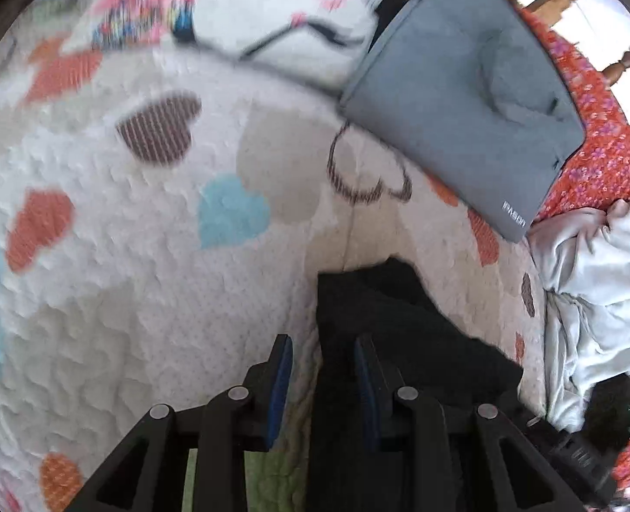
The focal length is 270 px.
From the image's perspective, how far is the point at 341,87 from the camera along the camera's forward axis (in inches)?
10.10

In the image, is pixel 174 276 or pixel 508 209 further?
pixel 508 209

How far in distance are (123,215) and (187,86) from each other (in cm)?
13.8

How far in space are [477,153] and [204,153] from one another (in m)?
0.318

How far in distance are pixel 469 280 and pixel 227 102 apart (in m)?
0.308

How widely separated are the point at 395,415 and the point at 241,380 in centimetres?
9.5

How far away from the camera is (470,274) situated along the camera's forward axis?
10.62 inches

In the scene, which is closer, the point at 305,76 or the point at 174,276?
the point at 174,276

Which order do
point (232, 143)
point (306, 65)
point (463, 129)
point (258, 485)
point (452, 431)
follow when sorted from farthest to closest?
point (463, 129), point (306, 65), point (232, 143), point (258, 485), point (452, 431)

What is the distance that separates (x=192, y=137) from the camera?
0.177 metres

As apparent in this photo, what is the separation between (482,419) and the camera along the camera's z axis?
5.6 centimetres

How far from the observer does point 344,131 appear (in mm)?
258

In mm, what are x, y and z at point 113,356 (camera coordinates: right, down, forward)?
(-109, 52, 106)

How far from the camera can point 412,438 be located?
5.3cm

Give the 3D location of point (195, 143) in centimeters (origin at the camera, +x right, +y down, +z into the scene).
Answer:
(-9.1, -8.7, 17.7)

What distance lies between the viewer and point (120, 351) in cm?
10.9

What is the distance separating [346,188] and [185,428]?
20.9 cm

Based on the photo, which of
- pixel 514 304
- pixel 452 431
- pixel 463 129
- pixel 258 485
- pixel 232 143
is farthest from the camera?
pixel 514 304

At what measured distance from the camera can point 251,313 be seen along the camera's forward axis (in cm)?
15.2

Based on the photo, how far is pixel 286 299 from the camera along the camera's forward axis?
16.5 cm

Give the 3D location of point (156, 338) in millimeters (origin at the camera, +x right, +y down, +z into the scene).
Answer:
(-87, 43, 123)

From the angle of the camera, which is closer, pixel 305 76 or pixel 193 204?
pixel 193 204

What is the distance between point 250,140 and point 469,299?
266 millimetres
